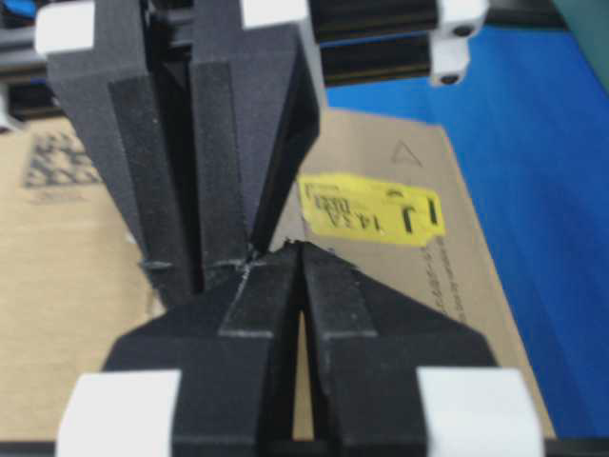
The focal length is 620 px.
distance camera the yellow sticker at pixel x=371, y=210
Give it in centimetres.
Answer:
~24 centimetres
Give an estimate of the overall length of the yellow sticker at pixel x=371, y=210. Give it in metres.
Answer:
~0.06 metres
